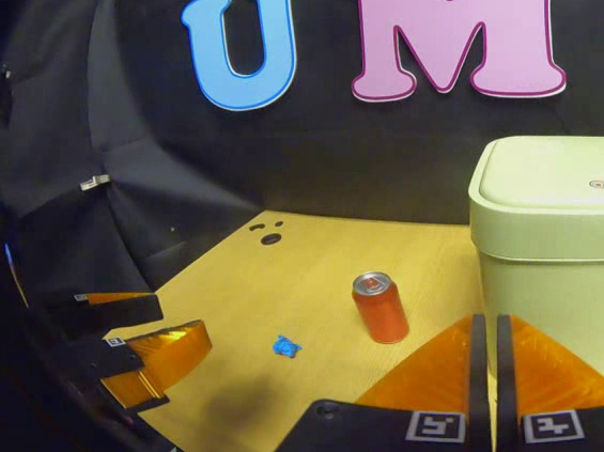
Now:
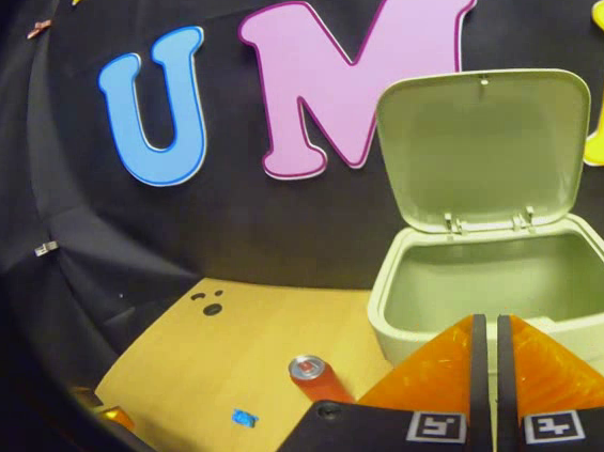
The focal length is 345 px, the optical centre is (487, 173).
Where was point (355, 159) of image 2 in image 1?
[444, 85]
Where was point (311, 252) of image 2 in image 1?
[385, 180]
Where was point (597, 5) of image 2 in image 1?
out of view
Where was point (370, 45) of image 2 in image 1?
out of view
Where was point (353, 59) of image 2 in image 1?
out of view
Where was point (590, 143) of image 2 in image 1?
out of view
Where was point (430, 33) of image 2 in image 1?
out of view
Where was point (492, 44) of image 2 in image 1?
out of view
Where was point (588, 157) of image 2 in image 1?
out of view
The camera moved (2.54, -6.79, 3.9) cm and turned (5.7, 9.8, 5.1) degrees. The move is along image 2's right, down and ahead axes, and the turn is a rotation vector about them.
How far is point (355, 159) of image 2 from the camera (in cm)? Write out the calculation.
In image 1: (444, 85)
Lens distortion: too large to triangulate
Depth by eye ≈ 48.1 cm
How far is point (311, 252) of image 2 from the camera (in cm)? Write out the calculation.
In image 1: (385, 180)
Lens distortion: too large to triangulate
Depth by eye ≈ 57.4 cm
